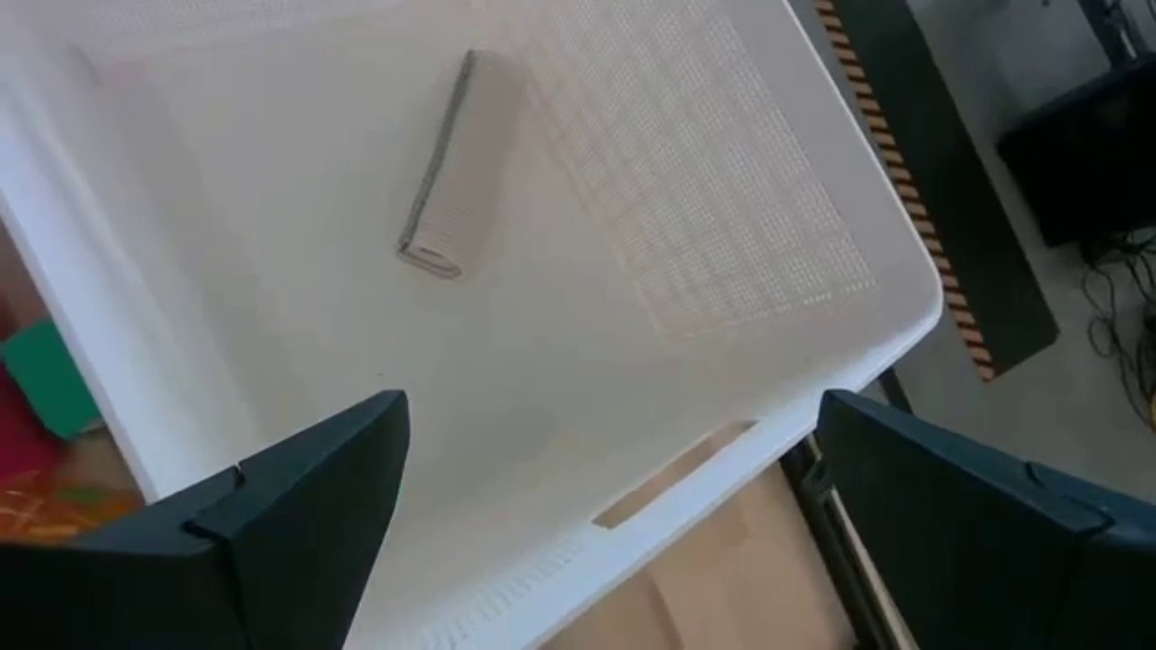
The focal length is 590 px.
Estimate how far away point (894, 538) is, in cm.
8.7
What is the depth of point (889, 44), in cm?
204.1
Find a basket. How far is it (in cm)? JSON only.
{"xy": [705, 282], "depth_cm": 38.1}
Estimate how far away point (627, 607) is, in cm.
39.7
